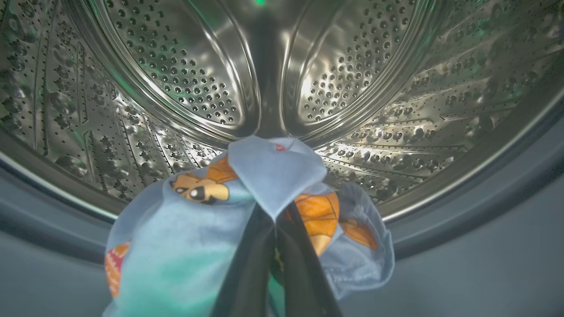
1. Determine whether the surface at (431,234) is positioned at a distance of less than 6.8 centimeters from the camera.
no
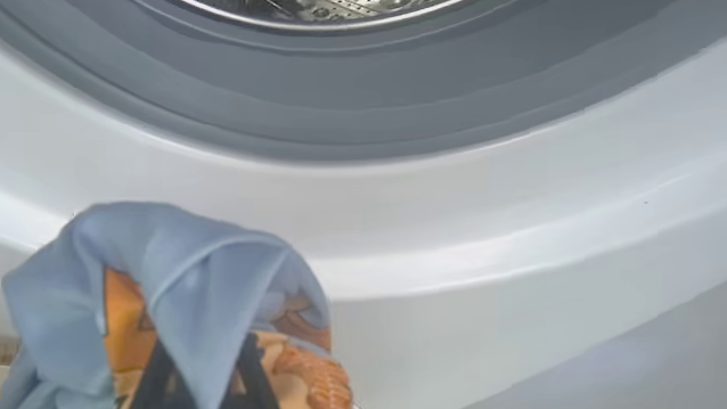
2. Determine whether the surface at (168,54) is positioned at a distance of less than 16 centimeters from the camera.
no
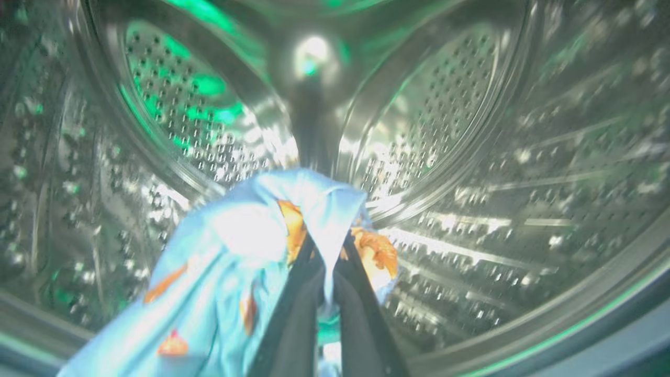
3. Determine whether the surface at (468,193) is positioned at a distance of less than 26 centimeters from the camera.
no
